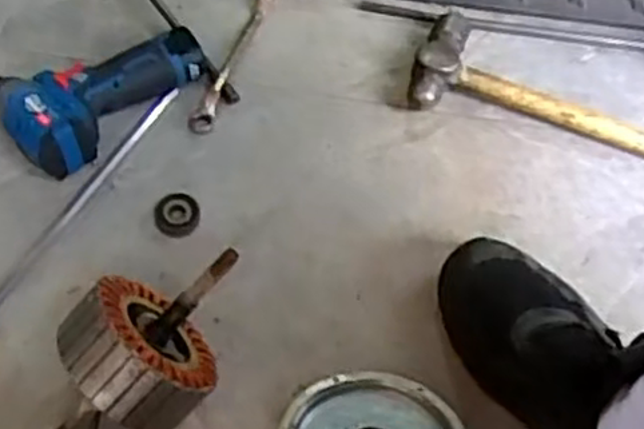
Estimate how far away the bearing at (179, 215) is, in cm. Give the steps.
Endpoints: (153, 215), (200, 215)
Real size ≈ 4.1 cm
Size in the image = 200 − 153 = 47 px
Focal length ≈ 860 px
Depth = focal length × real size / size in the image = 860 × 4.1 / 47 = 75.0 cm
